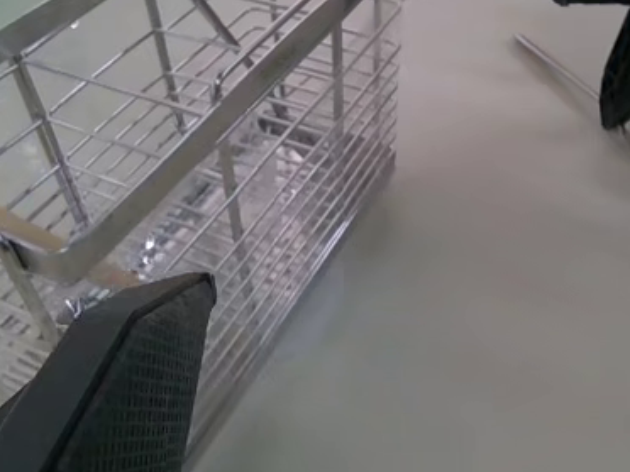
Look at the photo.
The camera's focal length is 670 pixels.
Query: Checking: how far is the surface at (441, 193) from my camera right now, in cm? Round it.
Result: 38
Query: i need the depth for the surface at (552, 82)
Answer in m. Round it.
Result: 0.45
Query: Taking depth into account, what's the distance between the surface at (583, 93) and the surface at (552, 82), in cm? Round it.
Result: 2
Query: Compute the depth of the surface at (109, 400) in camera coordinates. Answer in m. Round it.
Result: 0.07
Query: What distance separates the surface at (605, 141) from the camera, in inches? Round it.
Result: 16
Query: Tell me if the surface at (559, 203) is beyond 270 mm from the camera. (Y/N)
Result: Y
